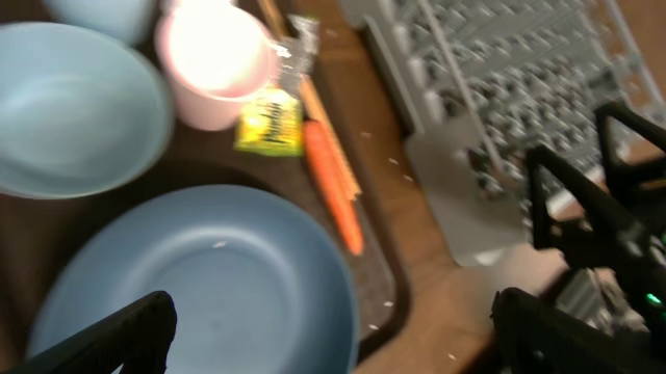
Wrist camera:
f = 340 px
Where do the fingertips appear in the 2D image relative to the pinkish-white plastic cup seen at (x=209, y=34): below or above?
Below
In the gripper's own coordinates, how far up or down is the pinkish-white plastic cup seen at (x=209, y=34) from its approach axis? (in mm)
Up: 65 mm
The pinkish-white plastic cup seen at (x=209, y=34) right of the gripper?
No
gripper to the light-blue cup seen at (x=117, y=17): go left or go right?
Left
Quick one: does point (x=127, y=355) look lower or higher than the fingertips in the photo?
Lower
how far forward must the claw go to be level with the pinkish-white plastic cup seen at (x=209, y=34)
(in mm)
198 mm
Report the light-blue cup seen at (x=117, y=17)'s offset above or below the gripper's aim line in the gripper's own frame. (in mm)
Up: 77 mm
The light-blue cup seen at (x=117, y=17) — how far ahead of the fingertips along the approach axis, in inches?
7.7 in
